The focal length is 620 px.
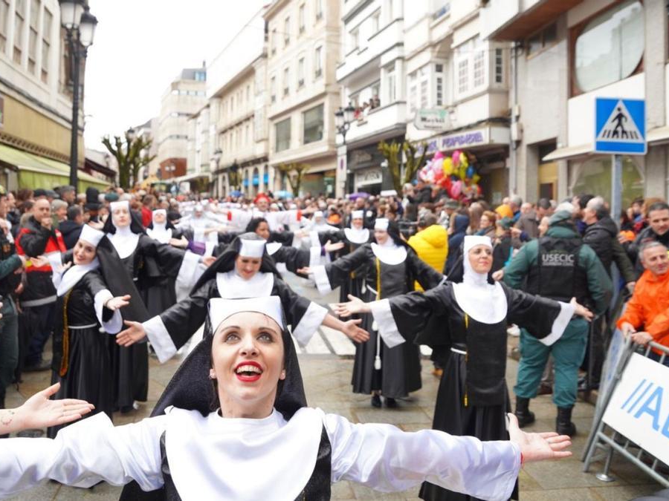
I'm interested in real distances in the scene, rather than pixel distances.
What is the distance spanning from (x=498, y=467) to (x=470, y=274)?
9.07 ft

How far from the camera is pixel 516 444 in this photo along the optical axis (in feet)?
7.99

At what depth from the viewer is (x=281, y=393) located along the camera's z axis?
2.49 metres

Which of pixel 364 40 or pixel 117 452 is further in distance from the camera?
pixel 364 40

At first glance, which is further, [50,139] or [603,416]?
[50,139]

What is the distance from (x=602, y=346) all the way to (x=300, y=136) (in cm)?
3825

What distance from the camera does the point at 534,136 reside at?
1873 centimetres

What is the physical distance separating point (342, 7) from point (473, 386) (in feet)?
125

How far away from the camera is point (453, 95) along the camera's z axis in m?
23.2

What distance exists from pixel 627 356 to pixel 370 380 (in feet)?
8.55

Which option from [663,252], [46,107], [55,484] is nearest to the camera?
[55,484]

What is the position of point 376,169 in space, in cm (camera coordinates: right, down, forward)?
(216, -422, 3238)

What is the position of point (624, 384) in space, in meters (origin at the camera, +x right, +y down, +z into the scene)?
(2.33, 1.09, 5.16)

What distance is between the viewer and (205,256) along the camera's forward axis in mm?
8291

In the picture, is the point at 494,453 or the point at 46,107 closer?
the point at 494,453

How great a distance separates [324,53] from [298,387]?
1562 inches

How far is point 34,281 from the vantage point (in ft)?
23.7

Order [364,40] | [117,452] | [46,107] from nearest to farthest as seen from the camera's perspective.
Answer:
[117,452] < [46,107] < [364,40]

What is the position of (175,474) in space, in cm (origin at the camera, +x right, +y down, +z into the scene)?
(-56, 79, 214)

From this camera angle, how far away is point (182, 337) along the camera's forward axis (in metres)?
5.02

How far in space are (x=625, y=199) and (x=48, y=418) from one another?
15.5m

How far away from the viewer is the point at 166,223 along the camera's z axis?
35.7 feet

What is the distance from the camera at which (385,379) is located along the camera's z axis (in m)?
6.73
